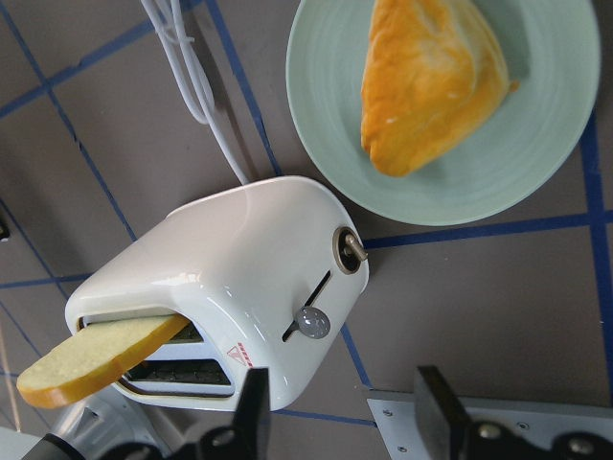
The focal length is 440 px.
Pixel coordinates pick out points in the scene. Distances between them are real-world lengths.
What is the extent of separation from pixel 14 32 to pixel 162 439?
28.42 inches

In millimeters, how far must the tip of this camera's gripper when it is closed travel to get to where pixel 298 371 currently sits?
141

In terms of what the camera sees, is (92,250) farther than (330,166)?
Yes

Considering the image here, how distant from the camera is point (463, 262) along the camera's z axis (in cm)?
37.1

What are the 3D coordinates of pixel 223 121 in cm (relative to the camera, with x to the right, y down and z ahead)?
(-8.0, -9.6, 40.2)

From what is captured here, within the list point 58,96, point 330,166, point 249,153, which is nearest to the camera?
point 330,166

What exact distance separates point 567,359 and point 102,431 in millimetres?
788

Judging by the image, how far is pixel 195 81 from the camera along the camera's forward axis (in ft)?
1.22

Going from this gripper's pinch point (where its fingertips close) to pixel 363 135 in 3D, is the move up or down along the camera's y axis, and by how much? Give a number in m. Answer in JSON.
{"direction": "up", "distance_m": 0.125}

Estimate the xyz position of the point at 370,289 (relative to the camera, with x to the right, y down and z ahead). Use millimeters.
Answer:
(56, 61, 430)

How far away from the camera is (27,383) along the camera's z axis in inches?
11.45

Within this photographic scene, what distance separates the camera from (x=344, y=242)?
14.11 inches

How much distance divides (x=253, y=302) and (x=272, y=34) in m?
0.20

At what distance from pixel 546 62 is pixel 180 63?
27.9 centimetres

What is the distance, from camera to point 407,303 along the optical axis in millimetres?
418

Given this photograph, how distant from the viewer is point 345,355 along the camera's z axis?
0.49 m

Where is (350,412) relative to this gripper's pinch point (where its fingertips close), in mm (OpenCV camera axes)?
(36, 169, 386)

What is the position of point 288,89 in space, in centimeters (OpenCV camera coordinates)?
(-1.7, -10.2, 32.8)

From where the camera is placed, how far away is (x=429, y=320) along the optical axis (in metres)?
0.42

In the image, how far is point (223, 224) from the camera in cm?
34.2

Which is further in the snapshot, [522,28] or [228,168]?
[228,168]

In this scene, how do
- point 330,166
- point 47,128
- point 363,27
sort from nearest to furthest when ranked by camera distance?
1. point 363,27
2. point 330,166
3. point 47,128

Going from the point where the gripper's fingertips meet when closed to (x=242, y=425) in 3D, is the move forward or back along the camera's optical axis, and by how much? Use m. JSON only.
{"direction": "back", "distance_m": 0.042}

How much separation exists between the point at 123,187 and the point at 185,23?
0.22m

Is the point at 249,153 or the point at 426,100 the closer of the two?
the point at 426,100

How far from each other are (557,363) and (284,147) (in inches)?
11.93

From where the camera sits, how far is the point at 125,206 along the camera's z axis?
0.53 m
